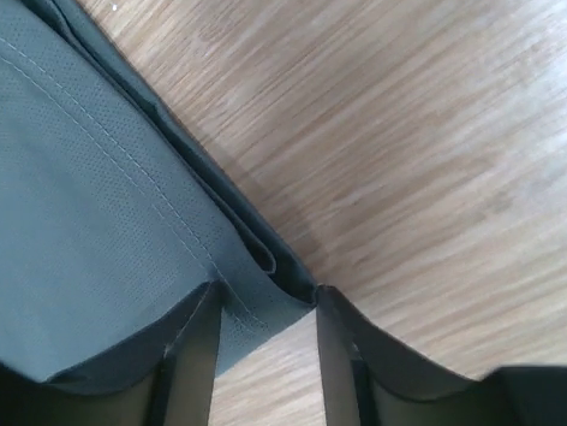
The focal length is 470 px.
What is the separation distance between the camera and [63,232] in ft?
0.56

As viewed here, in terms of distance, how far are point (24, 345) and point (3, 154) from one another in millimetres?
88

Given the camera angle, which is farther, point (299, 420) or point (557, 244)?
point (299, 420)

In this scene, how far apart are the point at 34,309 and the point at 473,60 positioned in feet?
0.61

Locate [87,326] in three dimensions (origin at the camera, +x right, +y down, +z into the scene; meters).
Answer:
(-0.079, 0.046, 0.186)

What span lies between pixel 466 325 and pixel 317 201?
5.9cm

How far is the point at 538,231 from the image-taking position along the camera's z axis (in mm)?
128

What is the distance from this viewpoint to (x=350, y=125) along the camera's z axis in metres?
0.13

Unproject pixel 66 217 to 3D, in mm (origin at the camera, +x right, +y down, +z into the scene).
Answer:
(-78, 2, 168)

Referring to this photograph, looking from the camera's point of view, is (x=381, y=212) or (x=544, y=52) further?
(x=381, y=212)

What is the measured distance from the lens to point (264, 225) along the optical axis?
0.487ft

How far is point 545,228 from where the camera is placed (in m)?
0.13

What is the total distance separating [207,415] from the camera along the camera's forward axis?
0.12 m

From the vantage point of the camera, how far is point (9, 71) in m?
0.15

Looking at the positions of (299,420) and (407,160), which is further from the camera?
(299,420)

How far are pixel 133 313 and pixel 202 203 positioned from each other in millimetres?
59

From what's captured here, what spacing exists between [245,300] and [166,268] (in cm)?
3.1

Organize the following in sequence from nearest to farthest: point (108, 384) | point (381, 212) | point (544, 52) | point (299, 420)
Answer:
point (108, 384) → point (544, 52) → point (381, 212) → point (299, 420)

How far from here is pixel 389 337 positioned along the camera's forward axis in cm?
9.8

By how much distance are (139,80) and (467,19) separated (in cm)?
9.3

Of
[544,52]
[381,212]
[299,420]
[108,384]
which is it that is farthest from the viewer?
[299,420]

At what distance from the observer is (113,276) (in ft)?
0.56

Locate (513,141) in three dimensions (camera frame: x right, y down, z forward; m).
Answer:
(0.059, -0.018, 0.122)
